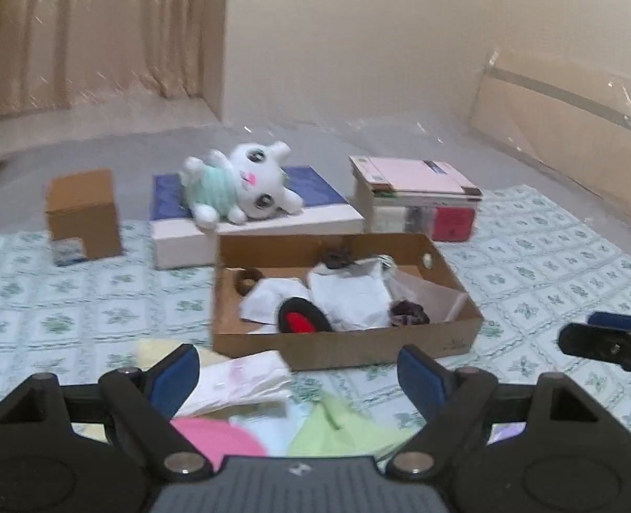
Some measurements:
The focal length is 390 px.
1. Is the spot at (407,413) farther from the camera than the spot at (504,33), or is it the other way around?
the spot at (504,33)
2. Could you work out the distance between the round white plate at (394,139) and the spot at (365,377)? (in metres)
not found
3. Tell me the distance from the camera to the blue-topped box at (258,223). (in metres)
0.623 meters
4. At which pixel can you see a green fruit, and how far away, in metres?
not in this picture
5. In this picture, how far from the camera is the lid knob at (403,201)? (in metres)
not in this picture
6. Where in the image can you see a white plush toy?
(240,184)
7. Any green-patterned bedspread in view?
yes
